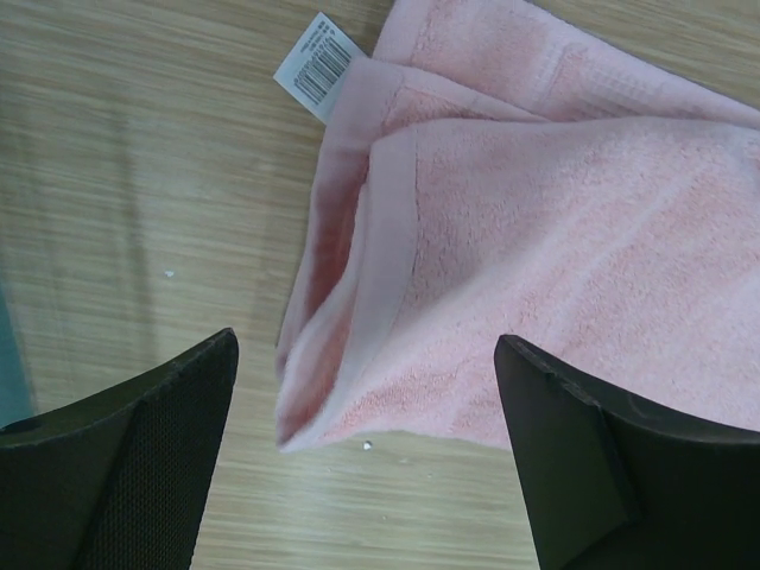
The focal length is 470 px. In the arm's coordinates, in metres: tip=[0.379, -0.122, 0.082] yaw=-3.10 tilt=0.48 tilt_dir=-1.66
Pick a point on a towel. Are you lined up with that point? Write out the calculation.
Towel: pixel (520, 181)
Spot straight below the gripper: (361, 268)
Gap right in the image ~ 0.061 m
Gap up in the image ~ 0.044 m
Image right, in the arm's axes = (cos(yaw), sin(yaw)) = (cos(-3.10), sin(-3.10)) = (-0.999, -0.042)
Image up, in the arm's axes = (-sin(yaw), cos(yaw)) = (0.042, -0.999)
Move = gap right * image right + gap up * image up = 0.061 * (-0.999, -0.042) + 0.044 * (0.042, -0.999) = (-0.059, -0.047) m
Goal = tip + move = (0.379, -0.122) + (-0.059, -0.047) = (0.320, -0.169) m
Distance to move = sqrt((-0.059)**2 + (-0.047)**2) = 0.075 m
Lined up (within 0.02 m)? 0.075 >= 0.02, so no
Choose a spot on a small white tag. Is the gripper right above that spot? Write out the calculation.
Small white tag: pixel (312, 71)
Spot straight below the gripper: (361, 268)
Gap right in the image ~ -0.018 m
Gap up in the image ~ 0.081 m
Image right, in the arm's axes = (cos(yaw), sin(yaw)) = (cos(-3.10), sin(-3.10)) = (-0.999, -0.042)
Image up, in the arm's axes = (-sin(yaw), cos(yaw)) = (0.042, -0.999)
Move = gap right * image right + gap up * image up = -0.018 * (-0.999, -0.042) + 0.081 * (0.042, -0.999) = (0.021, -0.080) m
Goal = tip + move = (0.379, -0.122) + (0.021, -0.080) = (0.400, -0.202) m
Distance to move = sqrt(0.021**2 + (-0.080)**2) = 0.083 m
Lined up (within 0.02 m)? 0.083 >= 0.02, so no
